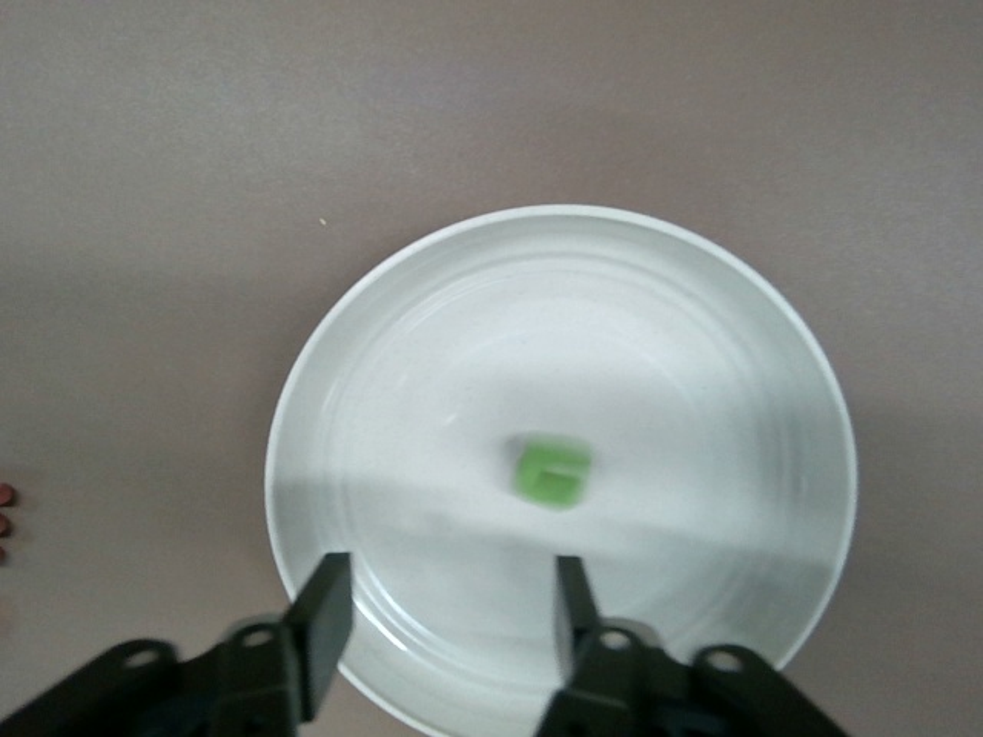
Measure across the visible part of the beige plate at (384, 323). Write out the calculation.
Real size ≈ 19.5 cm
Opposite edges: (271, 538), (838, 387)
Apparent size = √((838 − 271)² + (538 − 387)²) = 587 px
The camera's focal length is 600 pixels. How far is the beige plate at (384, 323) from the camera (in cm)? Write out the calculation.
Distance from the camera = focal length × real size ÷ apparent size = 600 × 19.5 ÷ 587 = 19.9 cm
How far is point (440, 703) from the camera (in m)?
0.224
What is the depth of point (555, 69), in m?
0.201
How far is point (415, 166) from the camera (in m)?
0.208
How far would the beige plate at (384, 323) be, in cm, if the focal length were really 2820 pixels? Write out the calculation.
Distance from the camera = focal length × real size ÷ apparent size = 2820 × 19.5 ÷ 587 = 93.7 cm
